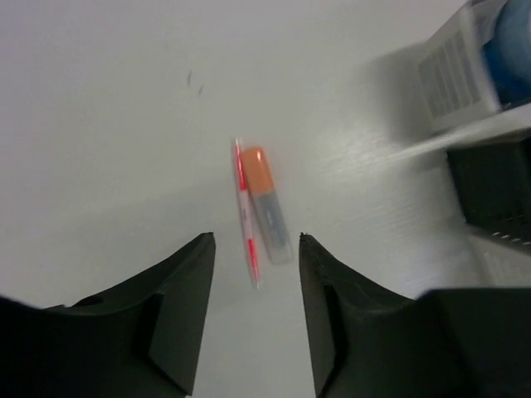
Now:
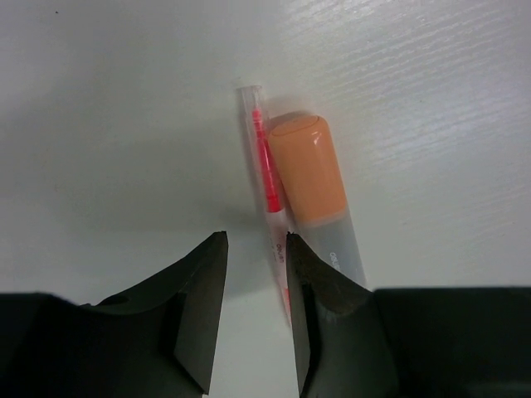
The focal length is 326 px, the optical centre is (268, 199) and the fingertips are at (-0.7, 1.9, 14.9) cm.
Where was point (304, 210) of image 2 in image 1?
[252, 186]
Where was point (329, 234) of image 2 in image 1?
[265, 201]
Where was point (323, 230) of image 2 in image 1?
[262, 198]
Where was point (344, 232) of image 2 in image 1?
[273, 201]
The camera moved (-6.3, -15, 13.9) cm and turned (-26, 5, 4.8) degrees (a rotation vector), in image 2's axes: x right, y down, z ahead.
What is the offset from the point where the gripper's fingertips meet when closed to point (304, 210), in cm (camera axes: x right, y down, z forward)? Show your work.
Match in image 1: (252, 186)
Lens distortion: small
Without the rotation = (252, 186) rotated by (26, -5, -4.8) degrees = (211, 26)
Disparity in y = 26 − 210 = -184 px
Pixels from centre = 26 − 199 = -173 px
Depth = (focal length × move down − pixels from centre × move ahead) ÷ disparity = (326 × (-15) − (-173) × 13.9) ÷ (-184) = (-4890 − (-2404.7)) ÷ (-184) = -2485.3 ÷ (-184) = 13.5 cm
Right of the camera = (x − centre x) × depth ÷ focal length = (304 − 268) × 13.5 ÷ 326 = 1.5 cm
Down from the camera = (y − centre y) × depth ÷ focal length = (210 − 199) × 13.5 ÷ 326 = 0.5 cm
Offset = (right, down, depth) − fingertips = (1.5, 0.5, 13.5) − (-0.7, 1.9, 14.9) = (2.2, -1.4, -1.4) cm
Between the fingers? no
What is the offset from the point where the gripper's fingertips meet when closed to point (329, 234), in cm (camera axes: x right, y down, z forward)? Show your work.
Match in image 1: (265, 201)
Lens distortion: small
Without the rotation = (265, 201) rotated by (26, -5, -4.8) degrees = (227, 44)
Disparity in y = 44 − 234 = -190 px
Pixels from centre = 44 − 199 = -155 px
Depth = (focal length × move down − pixels from centre × move ahead) ÷ disparity = (326 × (-15) − (-155) × 13.9) ÷ (-190) = (-4890 − (-2154.5)) ÷ (-190) = -2735.5 ÷ (-190) = 14.4 cm
Right of the camera = (x − centre x) × depth ÷ focal length = (329 − 268) × 14.4 ÷ 326 = 2.7 cm
Down from the camera = (y − centre y) × depth ÷ focal length = (234 − 199) × 14.4 ÷ 326 = 1.5 cm
Offset = (right, down, depth) − fingertips = (2.7, 1.5, 14.4) − (-0.7, 1.9, 14.9) = (3.4, -0.4, -0.5) cm
Between the fingers? maybe
